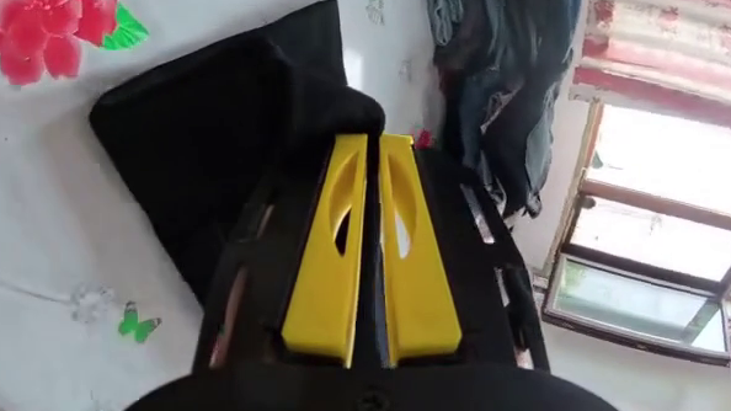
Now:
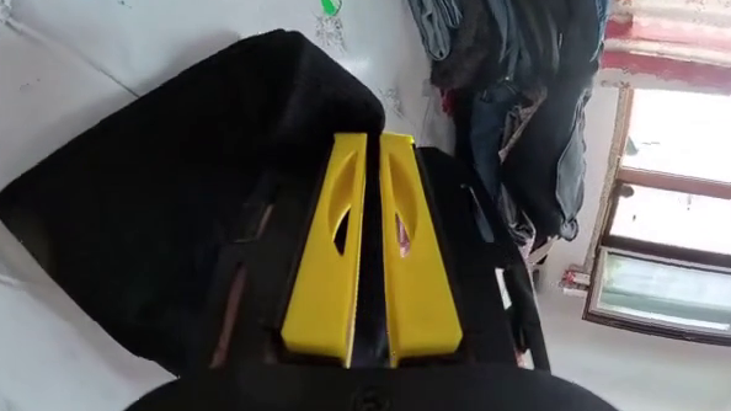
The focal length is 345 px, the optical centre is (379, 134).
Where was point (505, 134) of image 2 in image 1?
[487, 112]
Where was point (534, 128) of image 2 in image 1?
[511, 110]
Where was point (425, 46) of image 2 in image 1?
[432, 33]
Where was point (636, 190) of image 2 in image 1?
[598, 201]
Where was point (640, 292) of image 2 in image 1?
[596, 300]
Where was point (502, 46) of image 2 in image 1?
[492, 40]
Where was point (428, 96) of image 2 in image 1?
[430, 73]
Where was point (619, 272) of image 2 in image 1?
[576, 279]
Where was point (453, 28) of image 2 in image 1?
[456, 22]
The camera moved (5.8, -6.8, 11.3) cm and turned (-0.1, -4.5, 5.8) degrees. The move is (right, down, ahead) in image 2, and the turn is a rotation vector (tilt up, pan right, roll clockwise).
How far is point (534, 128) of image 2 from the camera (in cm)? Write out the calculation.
Same point in image 1: (511, 110)
Lens distortion: too large to triangulate
Depth ≈ 49.6 cm
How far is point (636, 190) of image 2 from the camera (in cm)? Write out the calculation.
Same point in image 1: (598, 201)
Lens distortion: too large to triangulate
Depth ≈ 209.8 cm
